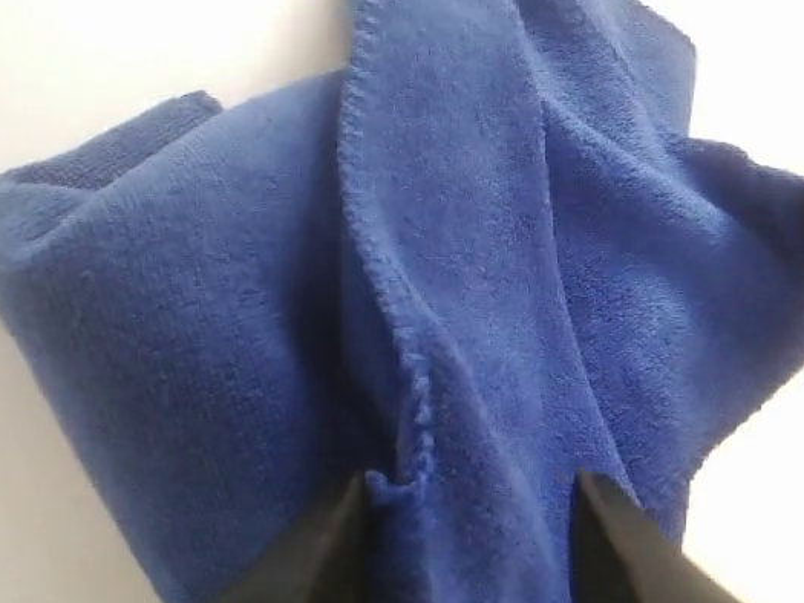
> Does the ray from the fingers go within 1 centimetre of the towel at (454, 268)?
no
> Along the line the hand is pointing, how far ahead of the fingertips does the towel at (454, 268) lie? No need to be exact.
~2 inches
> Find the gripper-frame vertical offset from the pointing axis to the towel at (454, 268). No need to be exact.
up: 1 inch
